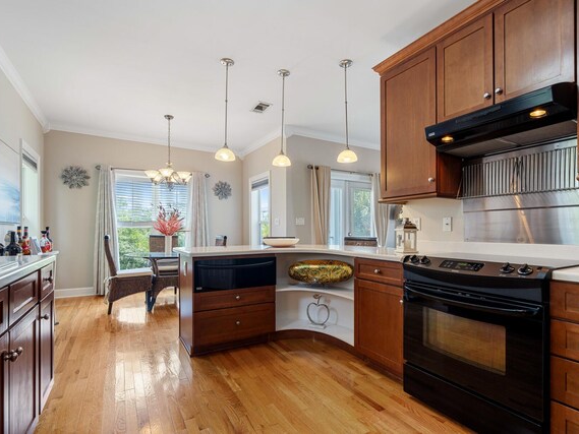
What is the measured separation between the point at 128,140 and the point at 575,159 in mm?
6132

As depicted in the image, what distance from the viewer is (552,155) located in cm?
198

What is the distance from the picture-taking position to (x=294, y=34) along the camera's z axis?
275 centimetres

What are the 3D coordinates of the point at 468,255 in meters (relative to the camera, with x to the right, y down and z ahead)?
(1.26, 0.27, 2.18)

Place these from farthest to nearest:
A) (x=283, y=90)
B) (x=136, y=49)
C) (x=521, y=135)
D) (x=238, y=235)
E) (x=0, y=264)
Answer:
(x=238, y=235)
(x=283, y=90)
(x=136, y=49)
(x=521, y=135)
(x=0, y=264)

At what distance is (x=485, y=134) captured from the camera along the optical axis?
6.50 feet

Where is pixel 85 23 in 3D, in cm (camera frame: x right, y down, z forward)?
(-168, -160, 265)

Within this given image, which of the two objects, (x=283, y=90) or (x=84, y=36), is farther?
(x=283, y=90)

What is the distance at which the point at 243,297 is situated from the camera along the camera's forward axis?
2.89m

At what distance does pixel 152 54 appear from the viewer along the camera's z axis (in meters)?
3.09

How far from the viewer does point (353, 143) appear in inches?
236

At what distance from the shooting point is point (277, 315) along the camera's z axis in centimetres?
325

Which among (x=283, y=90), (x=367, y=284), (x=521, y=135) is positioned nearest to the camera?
(x=521, y=135)

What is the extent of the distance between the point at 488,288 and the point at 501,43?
153cm

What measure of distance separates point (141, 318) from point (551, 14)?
4668 millimetres

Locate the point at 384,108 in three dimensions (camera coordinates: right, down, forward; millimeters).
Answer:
(840, -966, 2765)

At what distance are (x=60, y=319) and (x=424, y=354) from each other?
4.20 meters

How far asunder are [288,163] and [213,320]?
179cm

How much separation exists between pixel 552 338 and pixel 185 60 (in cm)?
358

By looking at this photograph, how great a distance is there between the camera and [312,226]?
5452 millimetres

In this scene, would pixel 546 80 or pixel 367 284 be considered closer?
pixel 546 80

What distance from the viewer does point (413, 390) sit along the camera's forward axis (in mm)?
2031

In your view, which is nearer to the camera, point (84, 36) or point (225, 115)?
point (84, 36)
